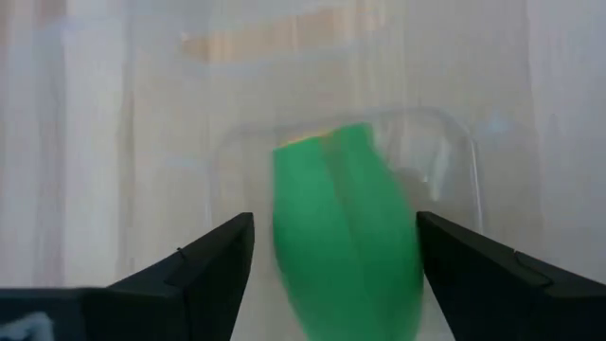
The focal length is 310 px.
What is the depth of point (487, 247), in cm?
7.5
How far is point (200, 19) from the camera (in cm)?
15.7
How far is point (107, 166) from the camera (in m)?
0.167
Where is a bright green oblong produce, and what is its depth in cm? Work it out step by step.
Pixel: (346, 244)
Edges: (275, 248), (414, 227)
Apparent size = sqrt((414 - 275)**2 + (248 - 227)**2) = 141 px
Actual size ~ 4.9 cm
Distance = focal length * actual size / apparent size = 310 * 4.9 / 141 = 10.8 cm
